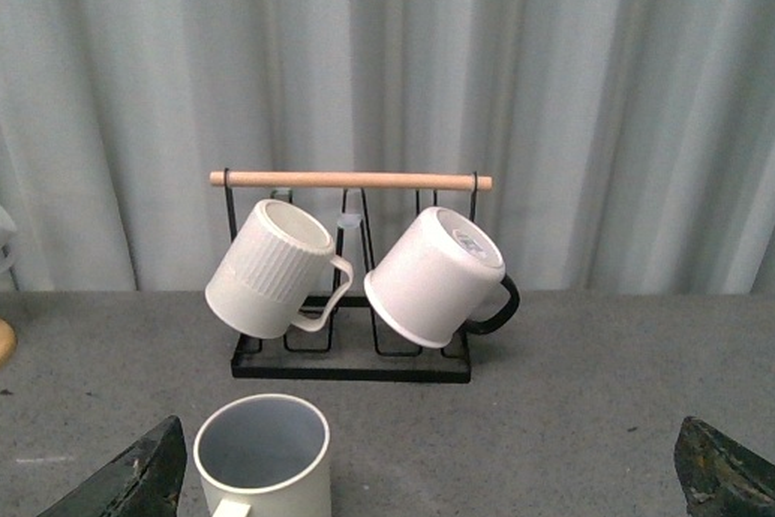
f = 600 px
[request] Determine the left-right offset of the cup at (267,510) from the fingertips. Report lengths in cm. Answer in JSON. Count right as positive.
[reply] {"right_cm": -6.6}
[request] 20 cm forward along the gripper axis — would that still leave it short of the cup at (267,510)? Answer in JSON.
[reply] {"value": false}
